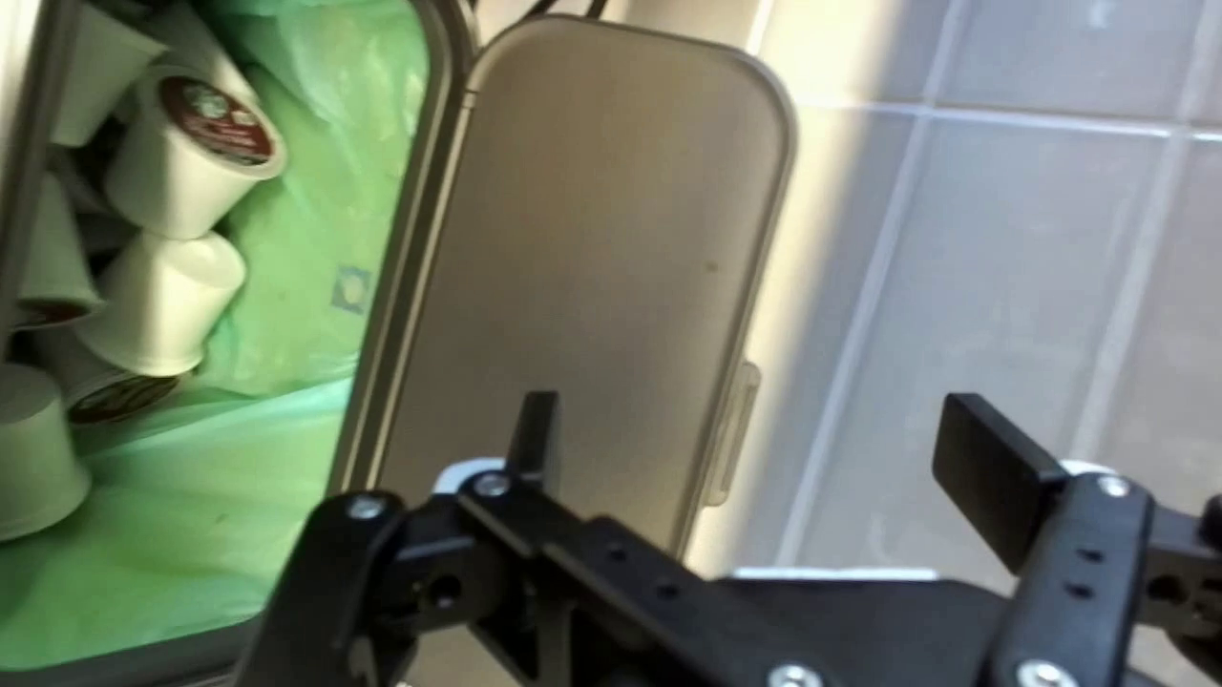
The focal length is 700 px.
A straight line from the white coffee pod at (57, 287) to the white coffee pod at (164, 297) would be 3 cm long.
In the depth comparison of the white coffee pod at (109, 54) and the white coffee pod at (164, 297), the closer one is the white coffee pod at (109, 54).
